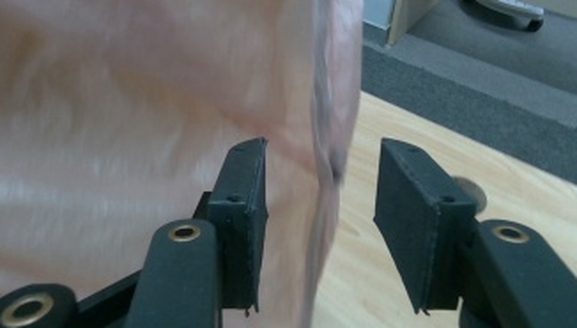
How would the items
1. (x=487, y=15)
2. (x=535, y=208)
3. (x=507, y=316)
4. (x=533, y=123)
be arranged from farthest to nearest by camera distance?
(x=487, y=15), (x=533, y=123), (x=535, y=208), (x=507, y=316)

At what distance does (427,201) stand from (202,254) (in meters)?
0.04

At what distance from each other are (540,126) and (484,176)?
3.654 feet

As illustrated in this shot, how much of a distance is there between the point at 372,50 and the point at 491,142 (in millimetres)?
623

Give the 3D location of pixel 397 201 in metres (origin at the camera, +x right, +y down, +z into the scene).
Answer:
(0.025, 0.008, 0.089)

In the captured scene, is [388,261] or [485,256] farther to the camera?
[388,261]

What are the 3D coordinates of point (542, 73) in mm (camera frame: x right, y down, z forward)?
(1009, -359, 1499)

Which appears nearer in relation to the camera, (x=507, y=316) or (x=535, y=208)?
(x=507, y=316)

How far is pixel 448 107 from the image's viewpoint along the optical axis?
1.37 metres

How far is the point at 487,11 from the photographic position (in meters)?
1.81

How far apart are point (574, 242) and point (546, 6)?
116.2 centimetres

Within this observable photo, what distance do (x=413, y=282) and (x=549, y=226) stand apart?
37.3 cm

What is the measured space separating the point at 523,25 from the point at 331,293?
1885 millimetres

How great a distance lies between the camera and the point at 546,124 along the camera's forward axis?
1312mm

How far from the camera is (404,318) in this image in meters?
0.32

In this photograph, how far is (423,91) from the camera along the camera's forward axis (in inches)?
56.32

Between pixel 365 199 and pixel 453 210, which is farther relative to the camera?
pixel 365 199

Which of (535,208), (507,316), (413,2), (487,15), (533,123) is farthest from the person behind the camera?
(487,15)

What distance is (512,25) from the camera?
173.2 cm

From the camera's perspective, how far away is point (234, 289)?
0.254ft

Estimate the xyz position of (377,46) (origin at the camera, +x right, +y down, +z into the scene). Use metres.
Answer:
(0.382, -0.500, 1.618)

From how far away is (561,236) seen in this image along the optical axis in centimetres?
36.7

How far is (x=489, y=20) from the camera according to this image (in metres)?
1.76
